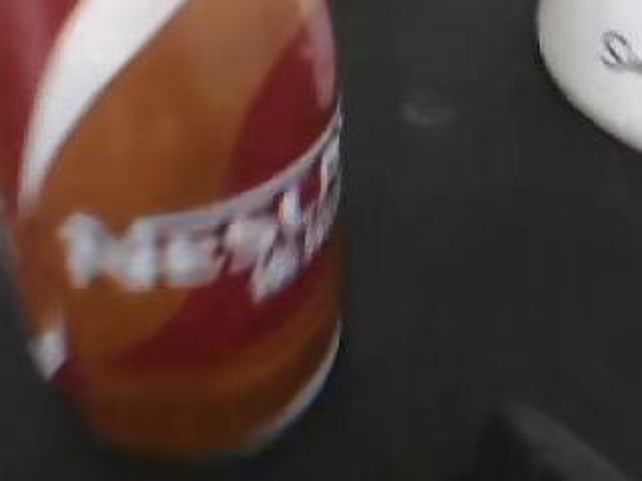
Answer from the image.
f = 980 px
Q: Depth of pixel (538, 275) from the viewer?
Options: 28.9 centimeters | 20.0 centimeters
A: 20.0 centimeters
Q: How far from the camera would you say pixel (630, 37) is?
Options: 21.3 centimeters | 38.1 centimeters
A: 21.3 centimeters
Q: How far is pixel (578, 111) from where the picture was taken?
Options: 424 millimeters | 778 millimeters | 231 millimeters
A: 231 millimeters
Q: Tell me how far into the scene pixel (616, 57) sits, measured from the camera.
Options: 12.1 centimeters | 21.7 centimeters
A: 21.7 centimeters
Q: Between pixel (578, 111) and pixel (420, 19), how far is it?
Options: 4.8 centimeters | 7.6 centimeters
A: 4.8 centimeters
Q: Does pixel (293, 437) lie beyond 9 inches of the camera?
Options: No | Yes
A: No
